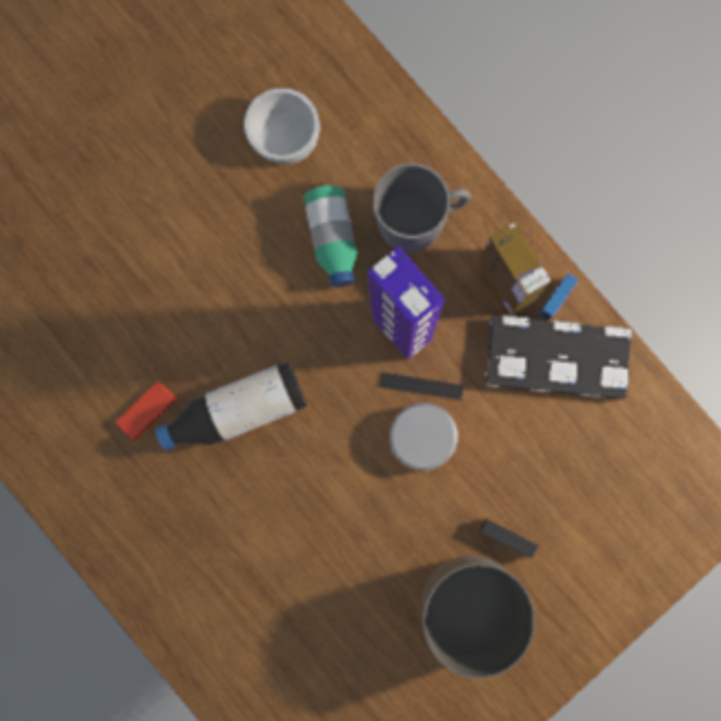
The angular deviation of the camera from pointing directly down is 8 deg.
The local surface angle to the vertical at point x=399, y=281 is 89 deg.
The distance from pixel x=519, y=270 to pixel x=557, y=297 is 104 mm.
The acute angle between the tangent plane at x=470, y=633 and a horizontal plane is 0 deg.
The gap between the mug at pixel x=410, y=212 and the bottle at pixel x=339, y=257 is 33 mm.
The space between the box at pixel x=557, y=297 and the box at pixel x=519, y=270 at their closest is 14 mm.
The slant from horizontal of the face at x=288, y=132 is 0 deg.
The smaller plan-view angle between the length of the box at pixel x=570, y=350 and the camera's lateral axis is 6 deg.
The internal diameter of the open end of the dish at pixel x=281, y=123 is 84 mm.
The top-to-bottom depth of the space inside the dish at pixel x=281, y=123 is 39 mm.
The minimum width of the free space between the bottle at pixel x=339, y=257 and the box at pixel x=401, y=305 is 48 mm.
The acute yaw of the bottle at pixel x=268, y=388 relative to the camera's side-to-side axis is 22 deg.
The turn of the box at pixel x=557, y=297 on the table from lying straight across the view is 54 deg.
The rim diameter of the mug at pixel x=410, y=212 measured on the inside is 88 mm.
